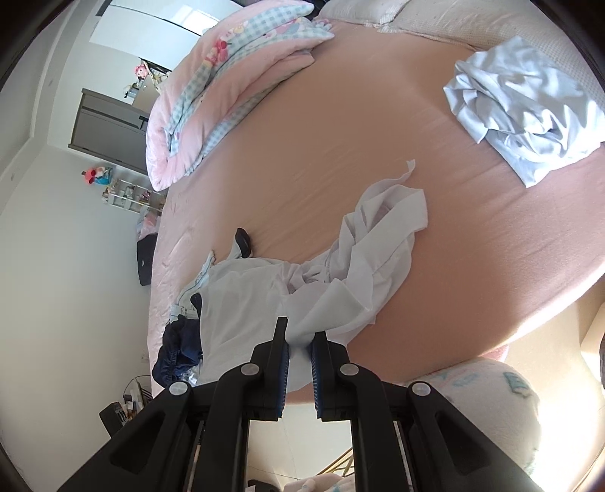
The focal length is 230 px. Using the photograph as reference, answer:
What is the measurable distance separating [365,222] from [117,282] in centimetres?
247.7

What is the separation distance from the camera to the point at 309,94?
47.5 cm

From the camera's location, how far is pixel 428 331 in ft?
0.650

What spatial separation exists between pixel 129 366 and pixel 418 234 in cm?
236.0

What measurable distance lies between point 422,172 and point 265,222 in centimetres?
30.3

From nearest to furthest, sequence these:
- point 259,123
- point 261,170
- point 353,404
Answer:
point 353,404, point 261,170, point 259,123

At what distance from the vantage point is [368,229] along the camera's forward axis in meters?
0.244

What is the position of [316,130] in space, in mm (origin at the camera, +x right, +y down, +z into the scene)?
(27, -263, 412)

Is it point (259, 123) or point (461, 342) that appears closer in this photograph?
point (461, 342)

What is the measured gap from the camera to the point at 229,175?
0.654 metres

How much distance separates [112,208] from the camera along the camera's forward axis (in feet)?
6.482

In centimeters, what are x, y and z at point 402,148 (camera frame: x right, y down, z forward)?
(13.5, -15.4, 26.8)

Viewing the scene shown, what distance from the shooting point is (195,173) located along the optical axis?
3.150ft

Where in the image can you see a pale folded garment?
[521,109]

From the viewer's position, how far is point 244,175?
57.5 centimetres

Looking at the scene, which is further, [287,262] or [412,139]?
[287,262]

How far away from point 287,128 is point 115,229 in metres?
2.501

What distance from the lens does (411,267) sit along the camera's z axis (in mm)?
227
